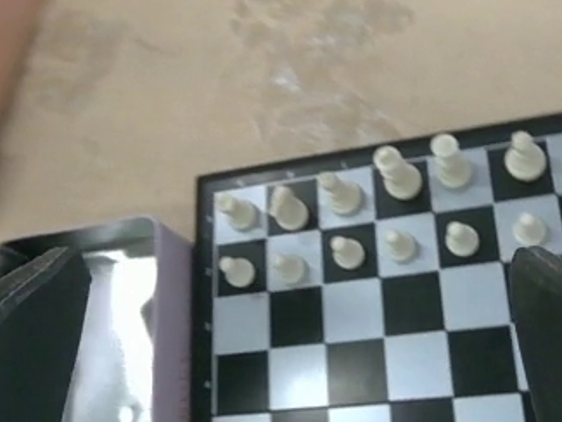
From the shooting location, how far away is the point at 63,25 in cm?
56.7

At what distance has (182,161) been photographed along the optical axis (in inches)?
19.14

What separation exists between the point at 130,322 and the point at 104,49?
0.679ft

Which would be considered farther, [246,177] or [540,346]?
[246,177]

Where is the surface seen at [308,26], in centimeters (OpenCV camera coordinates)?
(1.8, -12.0, 48.7)

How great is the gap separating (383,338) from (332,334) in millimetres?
27

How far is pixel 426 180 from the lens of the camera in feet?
1.324

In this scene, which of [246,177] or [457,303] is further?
[246,177]

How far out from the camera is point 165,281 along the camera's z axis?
41.6 cm

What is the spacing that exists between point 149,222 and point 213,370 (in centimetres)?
9.0

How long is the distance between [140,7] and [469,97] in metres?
0.254

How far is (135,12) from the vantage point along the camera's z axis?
0.546m

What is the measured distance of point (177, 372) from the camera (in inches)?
16.07

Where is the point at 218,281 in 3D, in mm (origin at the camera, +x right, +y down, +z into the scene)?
(-35, 39, 429)

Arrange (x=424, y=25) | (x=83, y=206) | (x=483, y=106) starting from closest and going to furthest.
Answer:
(x=483, y=106)
(x=424, y=25)
(x=83, y=206)

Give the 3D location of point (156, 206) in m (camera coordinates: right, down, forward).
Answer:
(-0.079, -0.003, 0.481)

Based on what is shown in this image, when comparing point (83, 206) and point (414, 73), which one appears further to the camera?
point (83, 206)

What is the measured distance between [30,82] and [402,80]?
28.2cm

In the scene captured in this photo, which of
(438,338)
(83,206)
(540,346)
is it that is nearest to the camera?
(540,346)

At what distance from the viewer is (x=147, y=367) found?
0.442 metres

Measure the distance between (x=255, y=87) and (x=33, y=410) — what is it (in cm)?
38.1

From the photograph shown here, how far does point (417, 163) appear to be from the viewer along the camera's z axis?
16.11 inches

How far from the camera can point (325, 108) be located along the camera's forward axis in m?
0.462
